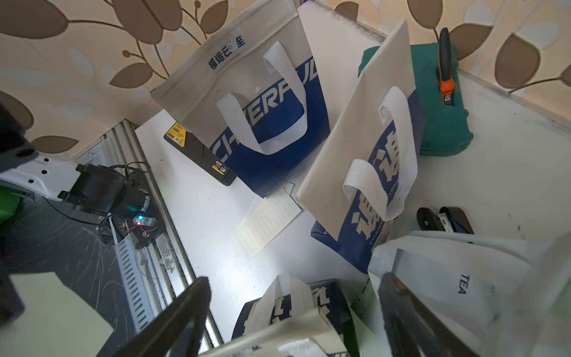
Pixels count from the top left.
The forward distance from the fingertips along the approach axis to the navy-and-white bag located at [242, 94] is 22.0 cm.
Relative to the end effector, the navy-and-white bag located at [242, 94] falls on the left.
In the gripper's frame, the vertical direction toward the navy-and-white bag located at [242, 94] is up.
